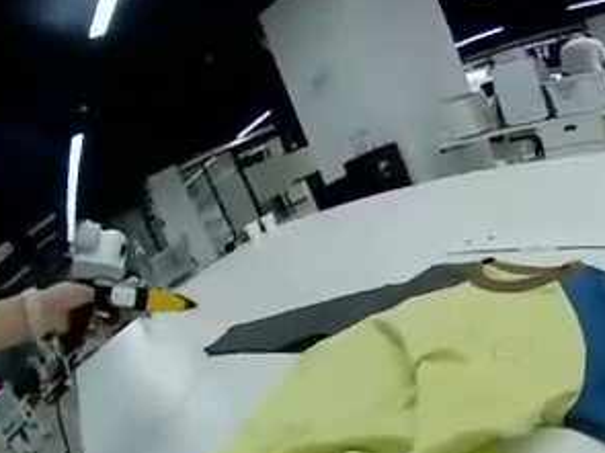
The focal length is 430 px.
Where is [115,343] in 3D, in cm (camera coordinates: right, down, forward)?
(-69.2, 35.1, 142.5)

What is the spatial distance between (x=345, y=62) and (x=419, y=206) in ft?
8.286

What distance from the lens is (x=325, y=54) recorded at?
11.001 ft

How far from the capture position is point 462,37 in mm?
5425

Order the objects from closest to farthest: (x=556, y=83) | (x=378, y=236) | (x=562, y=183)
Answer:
(x=562, y=183), (x=378, y=236), (x=556, y=83)

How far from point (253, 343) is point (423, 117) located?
286.3 cm

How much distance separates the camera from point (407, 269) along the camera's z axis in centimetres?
61.3

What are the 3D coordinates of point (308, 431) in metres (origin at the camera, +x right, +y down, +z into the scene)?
(-0.001, 0.164, 0.326)

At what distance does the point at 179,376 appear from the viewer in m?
0.684

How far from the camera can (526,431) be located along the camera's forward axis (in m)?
0.195

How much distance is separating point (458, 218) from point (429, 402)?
1.804 feet

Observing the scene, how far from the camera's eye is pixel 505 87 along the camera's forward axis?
7.745 ft

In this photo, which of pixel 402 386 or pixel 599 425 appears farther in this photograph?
pixel 402 386

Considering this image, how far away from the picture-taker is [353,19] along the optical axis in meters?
3.034

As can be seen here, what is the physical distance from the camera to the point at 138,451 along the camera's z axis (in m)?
0.492

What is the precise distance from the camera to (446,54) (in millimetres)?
3383

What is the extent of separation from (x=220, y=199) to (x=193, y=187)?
1.468 feet

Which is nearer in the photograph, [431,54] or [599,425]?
[599,425]

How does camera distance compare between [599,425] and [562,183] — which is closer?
[599,425]

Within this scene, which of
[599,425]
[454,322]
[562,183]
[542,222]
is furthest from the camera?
[562,183]

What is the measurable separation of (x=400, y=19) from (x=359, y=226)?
2784mm

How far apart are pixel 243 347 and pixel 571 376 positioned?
0.495 meters

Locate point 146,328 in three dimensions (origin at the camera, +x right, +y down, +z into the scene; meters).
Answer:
(-0.509, 0.281, 1.297)
